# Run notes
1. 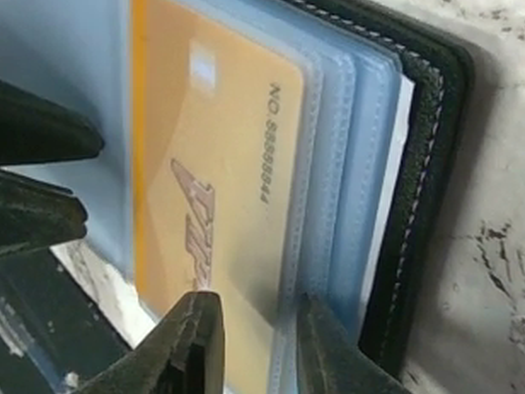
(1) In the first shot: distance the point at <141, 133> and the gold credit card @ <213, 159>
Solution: ~26 millimeters
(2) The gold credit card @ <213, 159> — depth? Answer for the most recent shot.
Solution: ~155 millimeters
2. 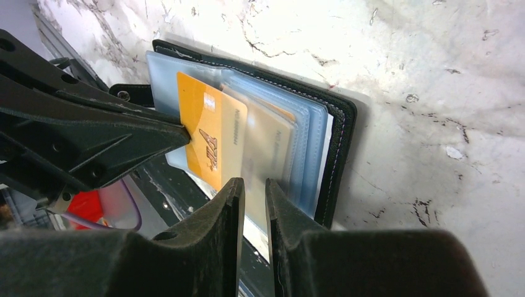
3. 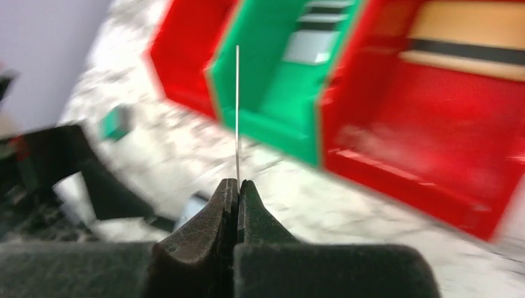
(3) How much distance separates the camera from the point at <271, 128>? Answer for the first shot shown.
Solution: ~138 millimeters
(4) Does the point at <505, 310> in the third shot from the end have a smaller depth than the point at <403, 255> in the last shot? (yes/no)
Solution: no
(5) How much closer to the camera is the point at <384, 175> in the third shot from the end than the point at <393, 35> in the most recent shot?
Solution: 124 millimeters
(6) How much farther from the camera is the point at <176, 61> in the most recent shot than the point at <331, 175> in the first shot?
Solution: 258 millimeters
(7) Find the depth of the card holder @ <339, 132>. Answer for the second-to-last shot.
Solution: ~110 millimeters
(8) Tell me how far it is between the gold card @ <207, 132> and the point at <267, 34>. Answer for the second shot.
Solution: ~71 millimeters
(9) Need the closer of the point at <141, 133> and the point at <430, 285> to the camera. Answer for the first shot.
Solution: the point at <430, 285>
